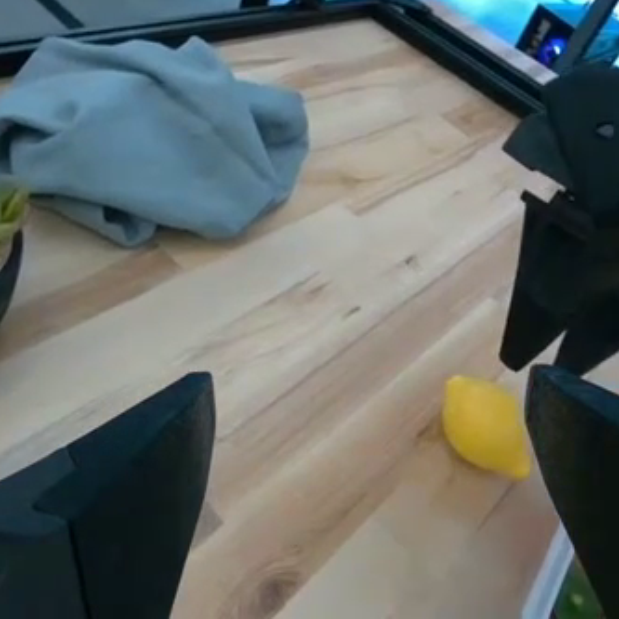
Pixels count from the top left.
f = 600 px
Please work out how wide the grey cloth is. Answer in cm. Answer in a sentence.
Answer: The physical width of the grey cloth comes out to 20.0 cm.
